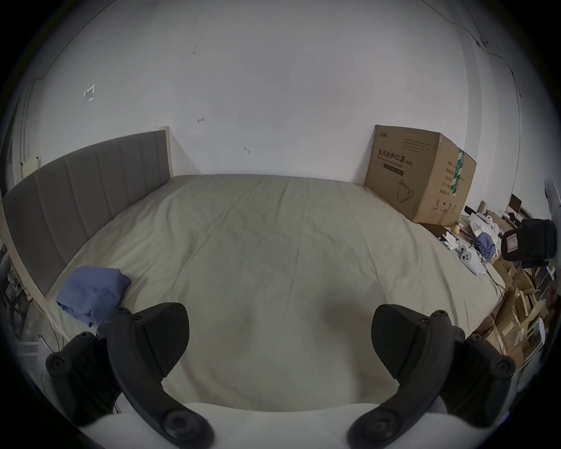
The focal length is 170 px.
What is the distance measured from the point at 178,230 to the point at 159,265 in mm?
162

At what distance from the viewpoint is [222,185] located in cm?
87.4

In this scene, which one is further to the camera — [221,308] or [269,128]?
[269,128]

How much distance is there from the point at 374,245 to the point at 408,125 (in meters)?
1.254

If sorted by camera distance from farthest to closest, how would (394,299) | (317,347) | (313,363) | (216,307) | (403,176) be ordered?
(403,176)
(394,299)
(216,307)
(317,347)
(313,363)

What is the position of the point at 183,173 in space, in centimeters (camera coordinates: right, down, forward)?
(-73.6, -38.7, 107.6)

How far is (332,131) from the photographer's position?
3.304 feet

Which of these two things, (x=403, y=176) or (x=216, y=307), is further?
(x=403, y=176)

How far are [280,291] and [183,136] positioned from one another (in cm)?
119.5

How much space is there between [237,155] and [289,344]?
111.8cm

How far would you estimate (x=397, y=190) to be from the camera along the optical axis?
83.5cm

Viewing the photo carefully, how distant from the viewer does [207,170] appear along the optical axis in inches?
42.89

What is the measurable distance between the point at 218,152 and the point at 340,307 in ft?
3.754

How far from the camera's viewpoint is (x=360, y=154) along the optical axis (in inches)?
43.36

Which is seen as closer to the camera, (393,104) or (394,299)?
(394,299)

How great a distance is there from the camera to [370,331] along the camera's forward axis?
24.8cm

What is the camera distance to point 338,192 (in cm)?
93.3

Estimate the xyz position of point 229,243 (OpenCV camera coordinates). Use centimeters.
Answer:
(-14.3, 5.1, 44.8)

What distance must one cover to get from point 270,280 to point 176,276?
21.8 centimetres

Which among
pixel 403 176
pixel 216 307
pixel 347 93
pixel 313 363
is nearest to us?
pixel 313 363

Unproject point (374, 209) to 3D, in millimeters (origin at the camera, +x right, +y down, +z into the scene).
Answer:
(486, -83, 775)

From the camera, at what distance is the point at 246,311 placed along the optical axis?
28.0cm

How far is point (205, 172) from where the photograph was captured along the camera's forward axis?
43.02 inches
